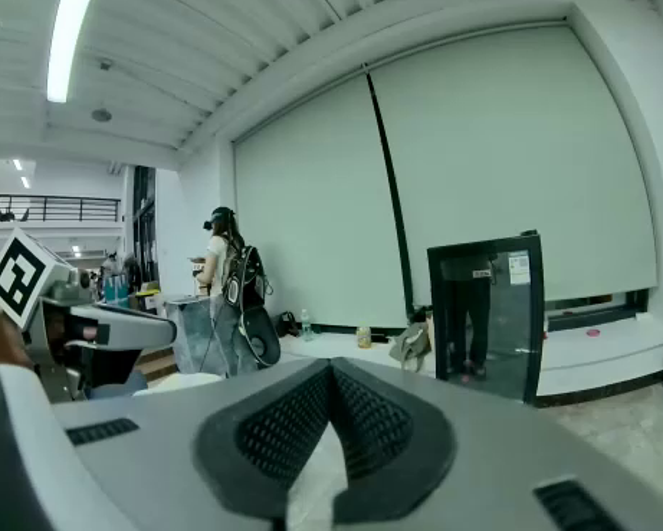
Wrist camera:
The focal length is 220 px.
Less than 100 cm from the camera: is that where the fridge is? yes
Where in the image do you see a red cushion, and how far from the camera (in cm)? I don't see a red cushion.
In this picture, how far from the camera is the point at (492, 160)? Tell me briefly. The depth of the point at (492, 160) is 108 cm.
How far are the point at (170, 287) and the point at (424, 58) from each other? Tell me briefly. The estimated distance from the point at (424, 58) to the point at (170, 287) is 422 cm.
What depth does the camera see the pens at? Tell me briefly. I'd need a view that shows the pens, and this one doesn't.
